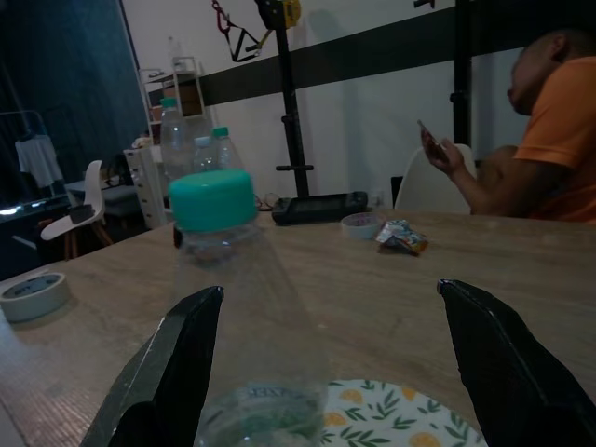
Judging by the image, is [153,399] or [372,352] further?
[372,352]

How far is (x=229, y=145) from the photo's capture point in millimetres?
638

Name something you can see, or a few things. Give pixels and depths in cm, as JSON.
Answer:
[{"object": "bottle", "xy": [245, 334], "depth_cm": 13.5}]

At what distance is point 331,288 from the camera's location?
0.437 meters

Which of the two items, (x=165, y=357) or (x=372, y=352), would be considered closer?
(x=165, y=357)

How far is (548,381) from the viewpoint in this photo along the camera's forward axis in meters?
0.068

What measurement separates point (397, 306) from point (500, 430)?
12.22 inches

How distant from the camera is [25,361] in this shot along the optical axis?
38.9 cm

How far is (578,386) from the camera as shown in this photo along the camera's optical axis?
0.227 feet

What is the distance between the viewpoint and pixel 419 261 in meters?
0.469

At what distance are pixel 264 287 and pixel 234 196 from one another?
0.036m

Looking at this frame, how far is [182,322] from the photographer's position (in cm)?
8.3

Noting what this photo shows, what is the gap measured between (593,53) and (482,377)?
3.093 feet

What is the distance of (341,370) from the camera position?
300 millimetres

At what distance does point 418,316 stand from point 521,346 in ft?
0.977

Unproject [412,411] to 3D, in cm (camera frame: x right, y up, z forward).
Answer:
(7.4, -12.3, 24.3)

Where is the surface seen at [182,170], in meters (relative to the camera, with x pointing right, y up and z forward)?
(-0.212, 0.092, 0.688)

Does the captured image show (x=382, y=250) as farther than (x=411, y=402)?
Yes
